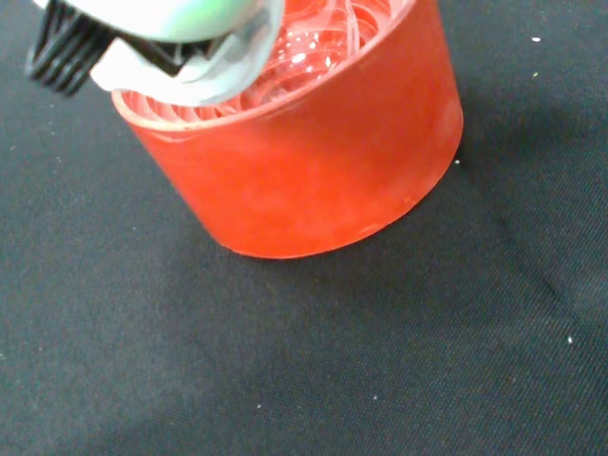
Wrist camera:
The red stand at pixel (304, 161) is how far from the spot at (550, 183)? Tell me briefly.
Estimated: 6.6 cm.

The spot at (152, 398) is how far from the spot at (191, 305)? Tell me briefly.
Estimated: 2.9 cm.

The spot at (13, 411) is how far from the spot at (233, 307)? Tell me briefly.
Estimated: 7.1 cm.

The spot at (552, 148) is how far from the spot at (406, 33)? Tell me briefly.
Estimated: 5.6 cm.

